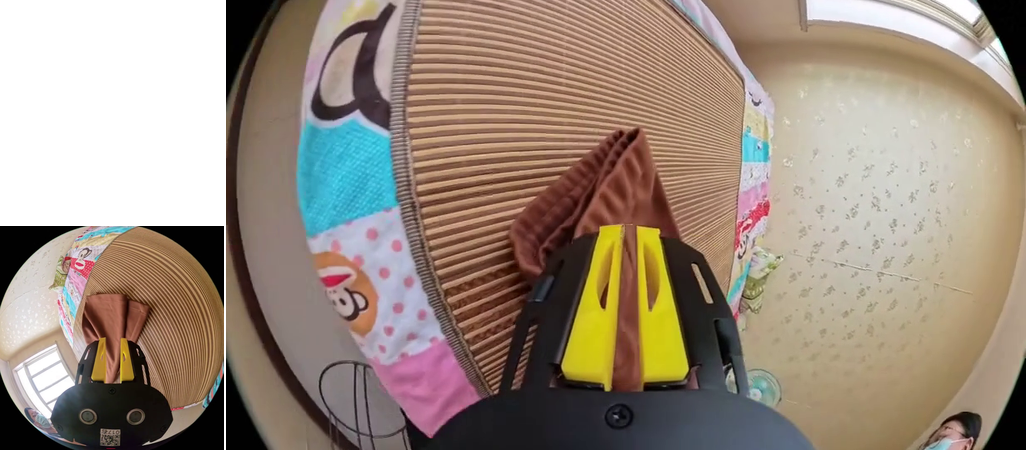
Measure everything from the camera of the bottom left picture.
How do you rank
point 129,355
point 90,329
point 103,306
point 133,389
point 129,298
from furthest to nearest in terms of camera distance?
point 90,329
point 103,306
point 129,298
point 129,355
point 133,389

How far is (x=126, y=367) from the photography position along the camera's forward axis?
0.229 ft

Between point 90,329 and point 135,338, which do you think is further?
point 90,329

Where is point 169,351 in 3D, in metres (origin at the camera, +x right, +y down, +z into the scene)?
(0.121, 0.024, 0.102)

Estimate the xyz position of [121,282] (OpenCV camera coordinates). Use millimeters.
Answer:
(23, -131, 113)

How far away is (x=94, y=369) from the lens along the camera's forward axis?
0.221ft

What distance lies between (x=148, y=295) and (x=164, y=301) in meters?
0.032

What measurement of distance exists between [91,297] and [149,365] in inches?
10.84

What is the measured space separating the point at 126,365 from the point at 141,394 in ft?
0.118

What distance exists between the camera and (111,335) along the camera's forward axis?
7.79 inches

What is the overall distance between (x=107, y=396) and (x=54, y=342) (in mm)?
1550

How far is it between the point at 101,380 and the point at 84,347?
1.324ft

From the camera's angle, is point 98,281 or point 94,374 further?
point 98,281

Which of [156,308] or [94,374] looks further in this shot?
[156,308]

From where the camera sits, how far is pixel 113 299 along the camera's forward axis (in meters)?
0.139

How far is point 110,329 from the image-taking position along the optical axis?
192mm

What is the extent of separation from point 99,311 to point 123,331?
4.11 inches

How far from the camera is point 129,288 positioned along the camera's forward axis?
11.0 centimetres

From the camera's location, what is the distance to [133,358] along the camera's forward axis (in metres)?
0.078

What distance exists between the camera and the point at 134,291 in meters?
0.107

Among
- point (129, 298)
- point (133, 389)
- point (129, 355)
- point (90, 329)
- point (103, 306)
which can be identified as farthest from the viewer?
point (90, 329)

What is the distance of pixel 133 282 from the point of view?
9.9 centimetres

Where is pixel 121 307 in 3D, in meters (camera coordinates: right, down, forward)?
(0.023, -0.069, 0.133)
